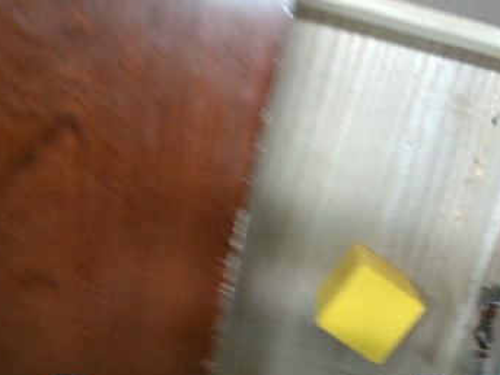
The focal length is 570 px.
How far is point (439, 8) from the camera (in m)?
0.471
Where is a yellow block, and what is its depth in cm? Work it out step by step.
Location: (370, 305)
Endpoints: (330, 277), (407, 332)
Apparent size = √((407 - 330)² + (332 - 277)²) = 95 px
Actual size ≈ 6.1 cm
Distance = focal length · actual size / apparent size = 570 · 6.1 / 95 = 36.6 cm
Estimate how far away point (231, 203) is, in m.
0.293
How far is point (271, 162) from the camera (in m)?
0.379
